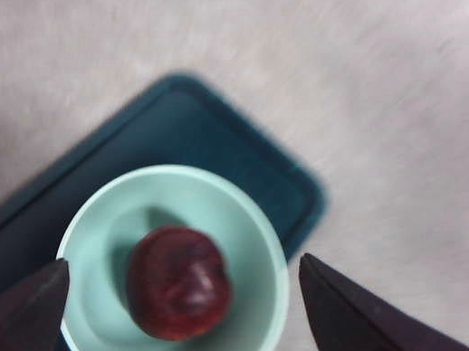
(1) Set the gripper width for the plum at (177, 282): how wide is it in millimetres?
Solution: 56
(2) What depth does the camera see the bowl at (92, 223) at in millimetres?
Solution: 236
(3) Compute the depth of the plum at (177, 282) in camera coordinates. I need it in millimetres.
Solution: 213
